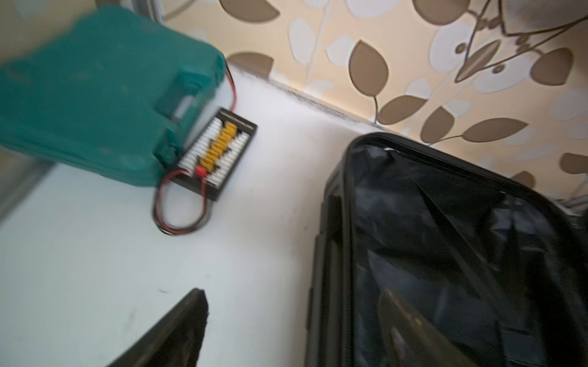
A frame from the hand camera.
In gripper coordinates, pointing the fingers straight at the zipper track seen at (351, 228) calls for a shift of 5.5 cm right and 3.8 cm down.
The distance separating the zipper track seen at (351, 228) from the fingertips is 11.6 cm.
